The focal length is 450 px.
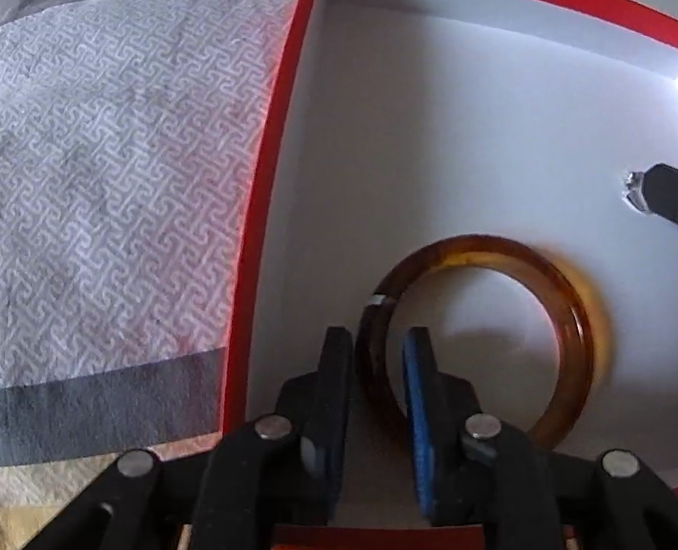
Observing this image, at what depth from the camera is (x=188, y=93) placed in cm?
15.6

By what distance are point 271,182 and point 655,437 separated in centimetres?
15.9

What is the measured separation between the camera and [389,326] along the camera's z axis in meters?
0.133

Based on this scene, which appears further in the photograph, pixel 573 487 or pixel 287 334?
pixel 287 334

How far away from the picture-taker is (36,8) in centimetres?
17.3

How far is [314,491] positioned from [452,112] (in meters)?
0.144

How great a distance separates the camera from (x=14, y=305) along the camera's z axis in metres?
0.121

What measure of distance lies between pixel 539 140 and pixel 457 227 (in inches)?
2.27

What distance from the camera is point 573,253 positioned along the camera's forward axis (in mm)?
149

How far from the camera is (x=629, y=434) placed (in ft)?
0.424

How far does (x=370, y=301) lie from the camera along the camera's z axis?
13.0 cm

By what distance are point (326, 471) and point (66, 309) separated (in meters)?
0.100

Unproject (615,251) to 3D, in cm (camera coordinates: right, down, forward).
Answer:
(10.6, -0.7, 15.1)

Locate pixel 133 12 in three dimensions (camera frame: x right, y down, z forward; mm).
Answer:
(-100, -119, 171)

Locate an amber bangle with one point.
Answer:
(568, 307)

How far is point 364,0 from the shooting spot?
0.561ft

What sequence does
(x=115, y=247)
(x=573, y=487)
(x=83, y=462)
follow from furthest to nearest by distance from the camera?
(x=115, y=247) → (x=83, y=462) → (x=573, y=487)

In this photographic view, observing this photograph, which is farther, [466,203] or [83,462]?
[466,203]
